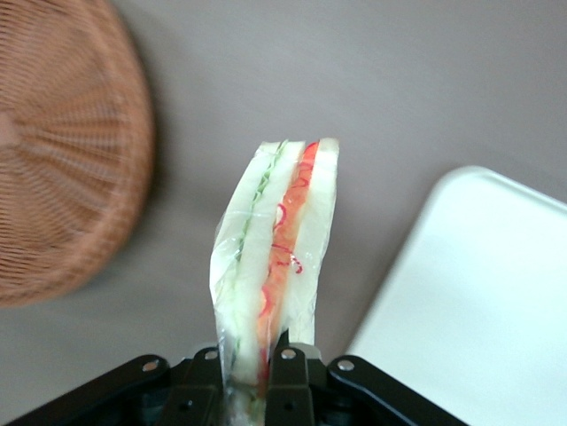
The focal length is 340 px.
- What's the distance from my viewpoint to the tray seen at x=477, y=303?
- The camera is separated from the tray seen at x=477, y=303 by 30.4 centimetres.
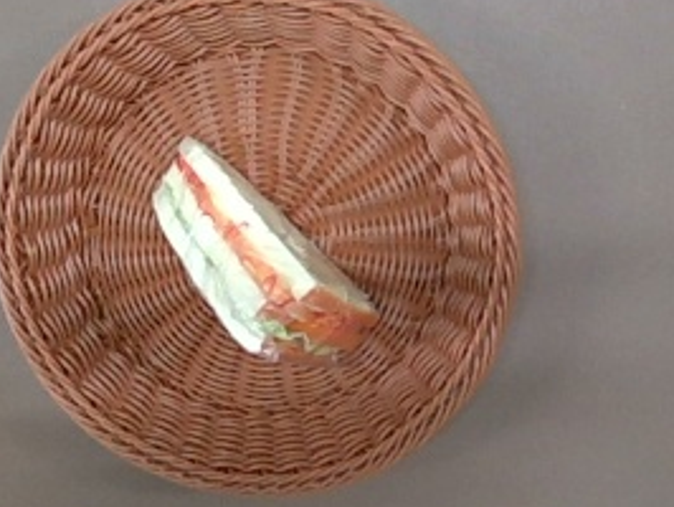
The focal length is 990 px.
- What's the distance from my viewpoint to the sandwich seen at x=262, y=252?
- The camera is separated from the sandwich seen at x=262, y=252 by 49.2 centimetres.
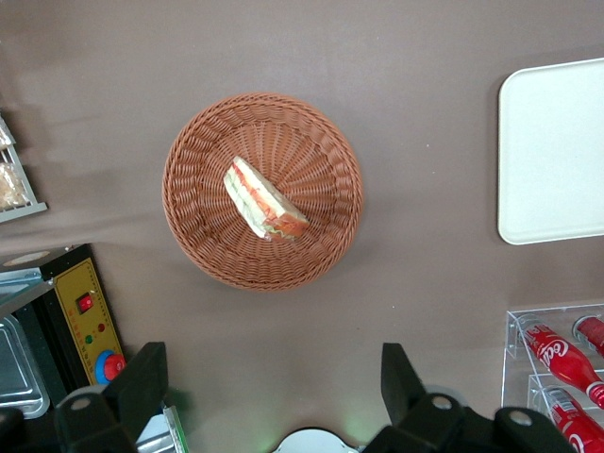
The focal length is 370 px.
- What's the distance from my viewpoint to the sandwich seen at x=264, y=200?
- The camera is separated from the sandwich seen at x=264, y=200 by 48.1 centimetres.
